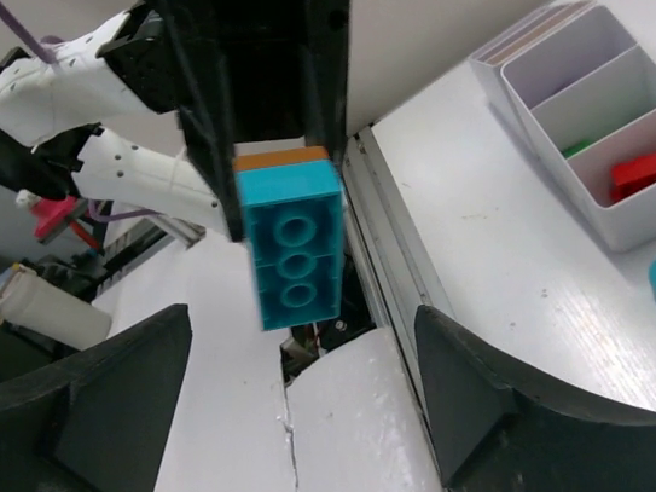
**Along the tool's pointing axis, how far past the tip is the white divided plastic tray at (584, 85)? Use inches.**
11.0 inches.

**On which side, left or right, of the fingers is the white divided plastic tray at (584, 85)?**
Right.

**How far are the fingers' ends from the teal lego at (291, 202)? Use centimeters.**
3.6 centimeters.

